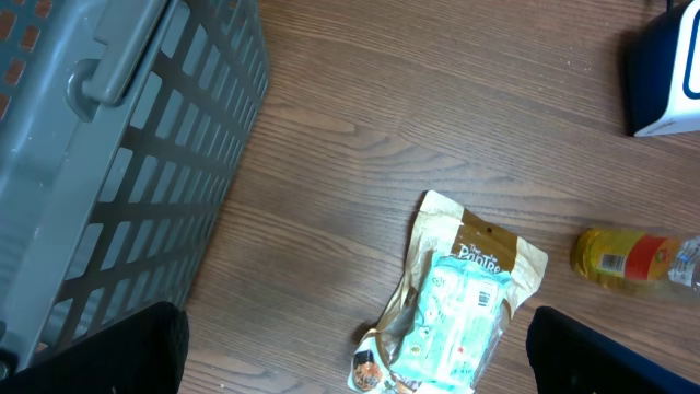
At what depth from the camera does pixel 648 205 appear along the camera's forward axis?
39.7 centimetres

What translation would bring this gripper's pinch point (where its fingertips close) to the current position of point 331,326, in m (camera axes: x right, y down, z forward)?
(-0.020, 0.107, 0.292)

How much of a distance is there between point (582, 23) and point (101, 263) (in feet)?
1.687

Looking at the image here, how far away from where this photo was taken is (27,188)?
381mm

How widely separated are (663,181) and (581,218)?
0.342 feet

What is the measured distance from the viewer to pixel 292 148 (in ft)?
1.303

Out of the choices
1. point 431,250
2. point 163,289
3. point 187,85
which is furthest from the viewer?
point 431,250

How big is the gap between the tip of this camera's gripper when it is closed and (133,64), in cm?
12.4

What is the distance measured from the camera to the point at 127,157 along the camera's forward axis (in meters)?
0.169

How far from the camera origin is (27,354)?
13.4 cm

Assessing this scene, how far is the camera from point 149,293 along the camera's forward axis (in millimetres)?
261

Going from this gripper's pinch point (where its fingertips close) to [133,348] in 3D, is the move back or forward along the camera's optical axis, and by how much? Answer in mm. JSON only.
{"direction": "back", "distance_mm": 19}

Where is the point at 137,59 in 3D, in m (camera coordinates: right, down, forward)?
(-0.082, -0.053, 0.135)

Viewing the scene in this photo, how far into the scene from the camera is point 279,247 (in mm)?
391

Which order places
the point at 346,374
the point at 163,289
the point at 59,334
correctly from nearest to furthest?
the point at 59,334 → the point at 163,289 → the point at 346,374

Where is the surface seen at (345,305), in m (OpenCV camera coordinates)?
(-0.007, 0.118, 0.388)

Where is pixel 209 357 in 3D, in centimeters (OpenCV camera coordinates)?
(-15.4, 17.3, 38.4)

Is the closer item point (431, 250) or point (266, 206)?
point (431, 250)

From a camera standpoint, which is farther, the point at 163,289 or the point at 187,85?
the point at 163,289

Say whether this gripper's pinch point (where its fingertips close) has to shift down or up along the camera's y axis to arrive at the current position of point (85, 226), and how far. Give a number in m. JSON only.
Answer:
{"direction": "up", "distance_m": 0.023}

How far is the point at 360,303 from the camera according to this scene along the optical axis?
1.275ft

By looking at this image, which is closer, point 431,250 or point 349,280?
point 431,250

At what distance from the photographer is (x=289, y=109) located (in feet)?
1.310

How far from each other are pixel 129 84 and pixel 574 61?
45.0cm

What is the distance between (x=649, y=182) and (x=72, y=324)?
0.532 metres

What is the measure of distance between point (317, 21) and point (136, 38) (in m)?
0.313

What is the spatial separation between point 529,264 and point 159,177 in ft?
1.182
